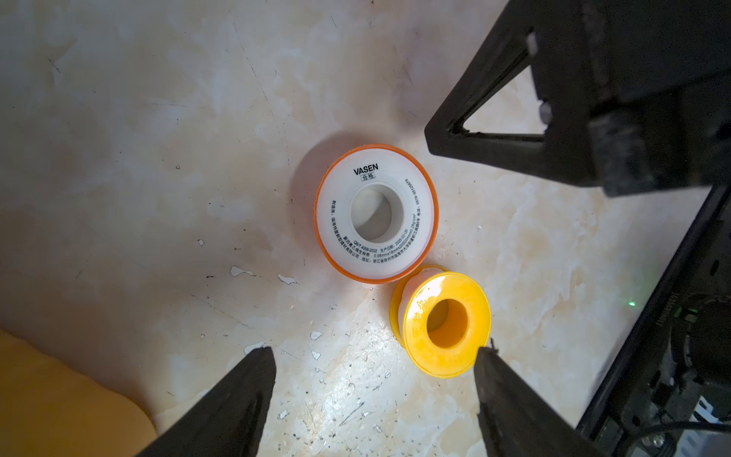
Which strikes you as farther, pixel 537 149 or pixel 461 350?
pixel 461 350

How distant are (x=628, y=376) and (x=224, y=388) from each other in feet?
0.978

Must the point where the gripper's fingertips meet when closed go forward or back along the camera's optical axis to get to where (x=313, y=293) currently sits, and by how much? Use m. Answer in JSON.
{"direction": "forward", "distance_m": 0.058}

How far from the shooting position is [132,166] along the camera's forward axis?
0.132 metres

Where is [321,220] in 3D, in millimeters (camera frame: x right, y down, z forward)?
(-24, 0, 131)

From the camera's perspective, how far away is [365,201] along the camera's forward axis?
0.161 m

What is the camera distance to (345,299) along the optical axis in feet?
0.518

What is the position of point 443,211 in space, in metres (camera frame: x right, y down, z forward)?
(0.051, -0.006, 0.174)

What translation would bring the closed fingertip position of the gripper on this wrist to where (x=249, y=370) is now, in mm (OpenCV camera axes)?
(-38, -6, -14)

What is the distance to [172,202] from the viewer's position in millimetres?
136

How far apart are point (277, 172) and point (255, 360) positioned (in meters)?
0.095

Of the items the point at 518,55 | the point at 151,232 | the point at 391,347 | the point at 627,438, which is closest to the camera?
the point at 518,55

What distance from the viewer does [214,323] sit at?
14.1 cm

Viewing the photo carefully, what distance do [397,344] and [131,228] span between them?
0.162 m

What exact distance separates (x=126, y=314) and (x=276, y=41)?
0.525 feet

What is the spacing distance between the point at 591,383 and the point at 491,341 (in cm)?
11.3

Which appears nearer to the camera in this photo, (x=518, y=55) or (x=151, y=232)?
(x=518, y=55)

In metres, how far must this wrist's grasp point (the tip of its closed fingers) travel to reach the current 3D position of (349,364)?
0.072

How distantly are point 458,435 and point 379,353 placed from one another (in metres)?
0.082

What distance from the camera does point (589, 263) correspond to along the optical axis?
0.205 meters

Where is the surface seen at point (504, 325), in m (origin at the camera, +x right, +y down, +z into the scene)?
(0.099, 0.071, 0.186)

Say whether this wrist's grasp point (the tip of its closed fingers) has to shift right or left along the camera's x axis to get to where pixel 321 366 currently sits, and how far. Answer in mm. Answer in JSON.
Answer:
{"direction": "left", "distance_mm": 28}

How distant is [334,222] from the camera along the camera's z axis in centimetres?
13.3

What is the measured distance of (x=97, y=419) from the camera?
0.111 m

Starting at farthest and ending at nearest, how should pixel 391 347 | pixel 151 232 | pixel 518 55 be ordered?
pixel 391 347 > pixel 151 232 > pixel 518 55

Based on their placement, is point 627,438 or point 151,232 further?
point 627,438

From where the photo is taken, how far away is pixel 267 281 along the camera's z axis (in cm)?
14.7
